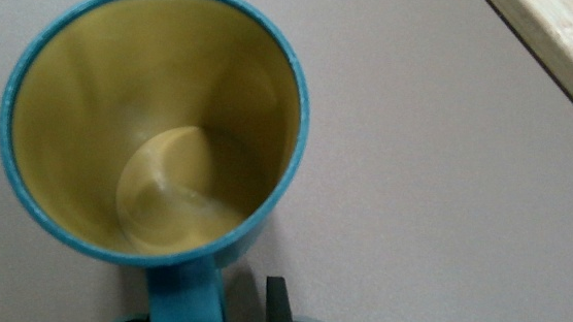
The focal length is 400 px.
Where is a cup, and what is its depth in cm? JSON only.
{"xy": [155, 111], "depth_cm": 18.0}
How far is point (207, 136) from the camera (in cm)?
20.3
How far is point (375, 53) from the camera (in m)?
0.231
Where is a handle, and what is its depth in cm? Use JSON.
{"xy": [187, 294], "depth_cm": 10.5}
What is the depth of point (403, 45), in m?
0.233
